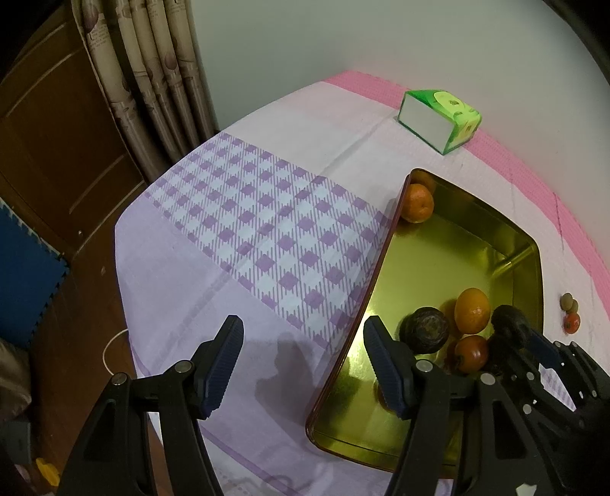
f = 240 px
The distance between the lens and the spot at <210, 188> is 9.3 in.
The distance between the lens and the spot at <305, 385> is 6.1 in.
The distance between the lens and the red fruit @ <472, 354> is 5.5 in.
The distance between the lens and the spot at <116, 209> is 35.8 in.
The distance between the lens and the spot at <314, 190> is 9.2 in.
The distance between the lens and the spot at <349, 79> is 15.3 in.
